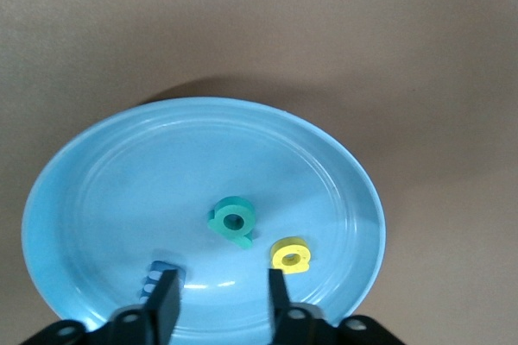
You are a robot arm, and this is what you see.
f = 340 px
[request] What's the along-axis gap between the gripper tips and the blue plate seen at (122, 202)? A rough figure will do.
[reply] 1 inch
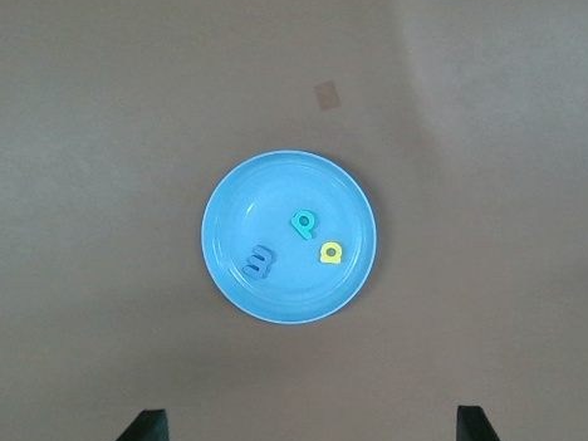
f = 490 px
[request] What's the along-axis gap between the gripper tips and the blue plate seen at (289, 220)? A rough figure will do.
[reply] 16 inches
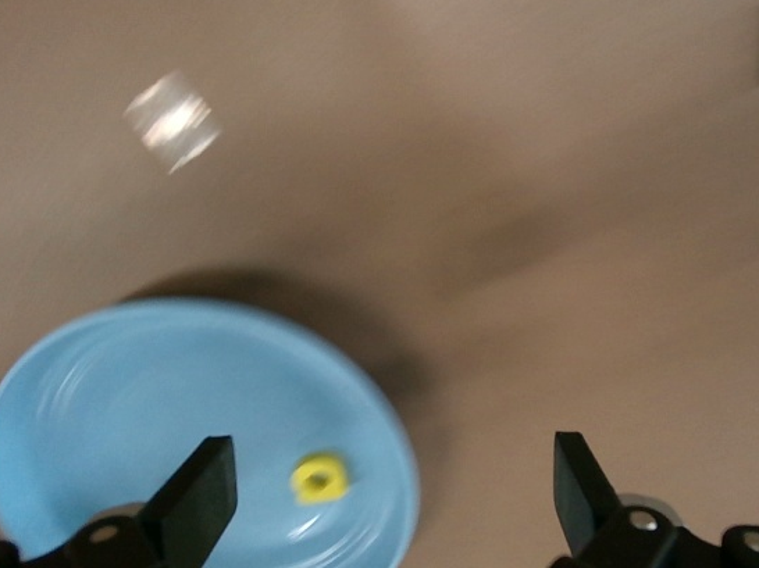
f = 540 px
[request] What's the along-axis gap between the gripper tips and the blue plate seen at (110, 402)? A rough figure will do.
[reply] 3 inches
